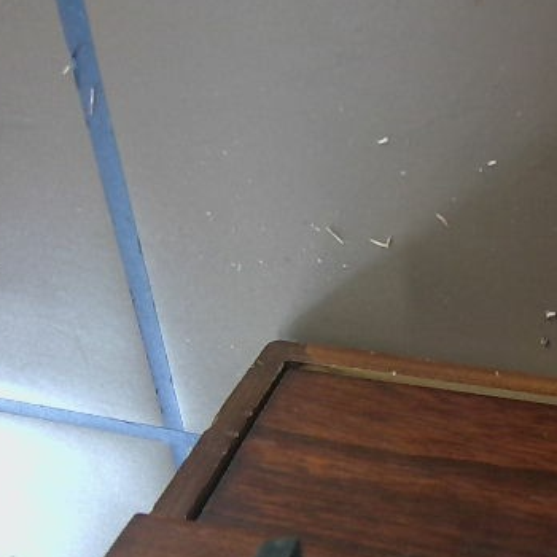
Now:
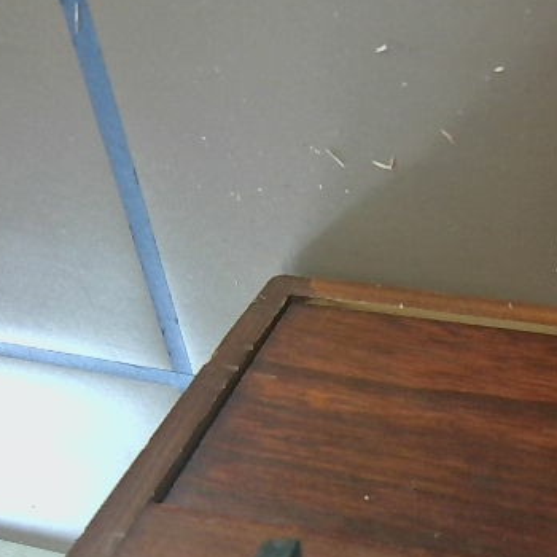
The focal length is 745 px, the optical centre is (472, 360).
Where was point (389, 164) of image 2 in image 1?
[386, 243]
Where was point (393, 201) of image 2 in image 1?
[389, 275]
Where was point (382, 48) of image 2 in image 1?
[384, 140]
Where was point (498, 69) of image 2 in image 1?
[491, 162]
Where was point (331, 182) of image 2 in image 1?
[330, 257]
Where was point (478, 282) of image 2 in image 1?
[466, 351]
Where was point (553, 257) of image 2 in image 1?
[538, 329]
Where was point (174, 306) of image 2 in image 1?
[169, 366]
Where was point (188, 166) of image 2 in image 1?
[192, 238]
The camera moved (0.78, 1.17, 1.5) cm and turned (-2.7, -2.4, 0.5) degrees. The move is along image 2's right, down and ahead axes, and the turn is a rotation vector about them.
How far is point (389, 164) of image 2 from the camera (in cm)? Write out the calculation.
Same point in image 1: (386, 243)
Lens distortion: small
Without the rotation = (386, 243) rotated by (2.7, 2.4, -0.5) degrees = (416, 208)
Shift in y = 208 - 164 = 44 px
Pixels from centre = 208 - 360 = -152 px
Depth = (focal length * move down - pixels from centre * move ahead) / shift = (745 * 1.17 - (-152) * 1.5) / 44 = (871.65 - (-228)) / 44 = 1099.65 / 44 = 25.0 cm
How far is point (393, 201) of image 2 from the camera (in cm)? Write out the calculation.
Same point in image 1: (389, 275)
Lens distortion: small
Without the rotation = (389, 275) rotated by (2.7, 2.4, -0.5) degrees = (419, 240)
Shift in y = 240 - 201 = 39 px
Pixels from centre = 240 - 360 = -120 px
Depth = (focal length * move down - pixels from centre * move ahead) / shift = (745 * 1.17 - (-120) * 1.5) / 39 = (871.65 - (-180)) / 39 = 1051.65 / 39 = 27.0 cm
